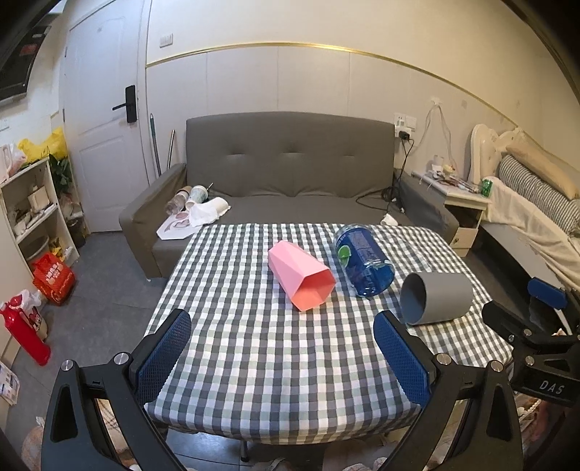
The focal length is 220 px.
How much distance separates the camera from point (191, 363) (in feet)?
0.705

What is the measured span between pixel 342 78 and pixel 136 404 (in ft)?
4.526

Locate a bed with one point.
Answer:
(537,210)

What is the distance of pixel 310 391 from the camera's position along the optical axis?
0.636 feet

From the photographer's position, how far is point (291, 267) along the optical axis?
28.0 centimetres

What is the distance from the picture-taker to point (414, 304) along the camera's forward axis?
276 mm

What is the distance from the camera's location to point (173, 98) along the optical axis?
0.961m

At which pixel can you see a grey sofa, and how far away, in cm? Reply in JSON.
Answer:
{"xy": [290, 174], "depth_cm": 111.5}

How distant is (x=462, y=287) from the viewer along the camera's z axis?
22.5cm

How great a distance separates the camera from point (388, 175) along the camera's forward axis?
110.9 centimetres

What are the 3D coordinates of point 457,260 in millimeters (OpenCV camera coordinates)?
(386, 27, 378)

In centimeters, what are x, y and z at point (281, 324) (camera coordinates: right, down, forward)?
(0.0, 9.6, 27.1)

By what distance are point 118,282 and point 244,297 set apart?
45.36 inches

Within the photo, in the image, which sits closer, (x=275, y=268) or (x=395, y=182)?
(x=275, y=268)

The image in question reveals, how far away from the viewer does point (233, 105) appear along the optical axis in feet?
3.358

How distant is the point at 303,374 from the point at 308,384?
1.4cm

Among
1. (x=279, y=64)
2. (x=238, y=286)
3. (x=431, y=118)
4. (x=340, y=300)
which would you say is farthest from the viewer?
(x=431, y=118)

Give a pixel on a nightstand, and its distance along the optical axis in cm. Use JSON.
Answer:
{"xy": [464, 203], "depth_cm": 94.2}

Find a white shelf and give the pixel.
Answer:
(32, 206)

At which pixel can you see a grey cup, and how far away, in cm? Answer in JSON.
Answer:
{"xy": [437, 296], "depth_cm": 22.1}

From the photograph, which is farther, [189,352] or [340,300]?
[340,300]

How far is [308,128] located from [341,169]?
27.6cm

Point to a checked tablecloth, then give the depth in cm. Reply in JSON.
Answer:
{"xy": [261, 354], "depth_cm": 23.3}
